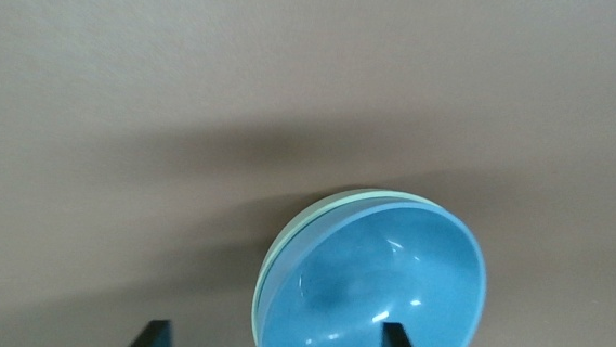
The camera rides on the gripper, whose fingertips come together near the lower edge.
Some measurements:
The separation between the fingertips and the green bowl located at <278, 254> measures 7.5 cm.
